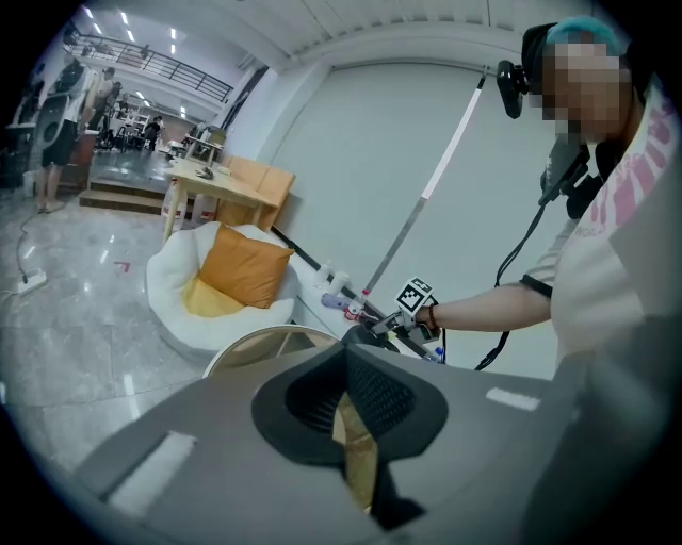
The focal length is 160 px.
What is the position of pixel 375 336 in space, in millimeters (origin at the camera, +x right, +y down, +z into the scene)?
(99, 204, 449)

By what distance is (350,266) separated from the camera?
1.07m

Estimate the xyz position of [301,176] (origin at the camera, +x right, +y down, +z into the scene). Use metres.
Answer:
(-0.371, -0.832, 1.311)

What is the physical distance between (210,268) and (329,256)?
30.47 inches

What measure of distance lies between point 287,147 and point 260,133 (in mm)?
487

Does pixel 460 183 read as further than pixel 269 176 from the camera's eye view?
No

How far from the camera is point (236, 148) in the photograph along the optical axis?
1.79 m

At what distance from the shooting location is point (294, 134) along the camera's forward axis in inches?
54.61

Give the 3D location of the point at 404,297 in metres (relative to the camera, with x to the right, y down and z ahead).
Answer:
(0.152, 0.072, 0.376)

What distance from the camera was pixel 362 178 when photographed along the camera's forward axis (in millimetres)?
1020

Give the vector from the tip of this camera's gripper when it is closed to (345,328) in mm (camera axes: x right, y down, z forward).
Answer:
(12, 279, 745)

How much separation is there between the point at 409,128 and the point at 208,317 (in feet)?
5.41

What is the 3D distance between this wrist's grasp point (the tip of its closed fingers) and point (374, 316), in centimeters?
93.8

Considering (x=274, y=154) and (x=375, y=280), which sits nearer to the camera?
(x=375, y=280)

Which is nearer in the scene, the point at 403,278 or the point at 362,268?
the point at 403,278

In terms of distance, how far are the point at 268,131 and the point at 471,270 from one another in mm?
2249

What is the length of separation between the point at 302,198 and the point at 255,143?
1.15 m

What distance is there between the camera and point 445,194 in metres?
0.77

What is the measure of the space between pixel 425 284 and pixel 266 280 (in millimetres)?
749

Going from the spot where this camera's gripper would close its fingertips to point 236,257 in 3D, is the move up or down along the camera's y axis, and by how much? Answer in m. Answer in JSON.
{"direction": "up", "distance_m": 0.116}

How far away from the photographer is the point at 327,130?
1175 millimetres

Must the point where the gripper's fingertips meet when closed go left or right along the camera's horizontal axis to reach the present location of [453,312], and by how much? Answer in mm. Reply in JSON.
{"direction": "right", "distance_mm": 245}

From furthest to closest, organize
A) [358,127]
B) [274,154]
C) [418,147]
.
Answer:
[274,154], [358,127], [418,147]

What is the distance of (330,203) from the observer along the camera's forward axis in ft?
3.77

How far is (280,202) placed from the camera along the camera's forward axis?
117.2 centimetres

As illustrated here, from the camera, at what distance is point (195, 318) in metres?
0.59

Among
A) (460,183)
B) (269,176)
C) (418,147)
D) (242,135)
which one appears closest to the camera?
(460,183)
